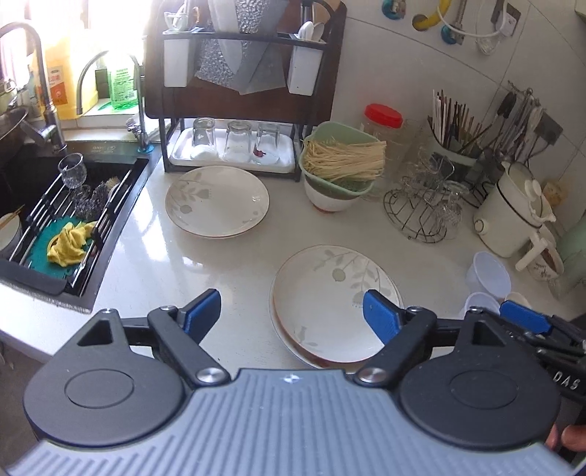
**Question:** which direction does the leaf-patterned plate @ column 214, row 200 need to be dragged to reach the white bowl @ column 324, row 199, right or left?
**Answer:** Right.

**Question:** left or right: which way must the plastic bowl @ column 487, row 275 shift to be centred horizontally in the frame?
**Answer:** Left.

**Question:** Hey, quick question: would the leaf-patterned plate @ column 214, row 200 be narrow enough for the gripper if the fingers open to 40 cm? Write 1 for yes and 0 for no.
**Answer:** 1

**Question:** Is the plastic bowl @ column 487, row 275 down or up from the white bowl @ column 324, row 199, going by the image?
**Answer:** Down.

**Question:** which way does the plastic bowl @ column 487, row 275 move in the image to get to the leaf-patterned plate @ column 214, row 200, up or down?
**Answer:** Up.

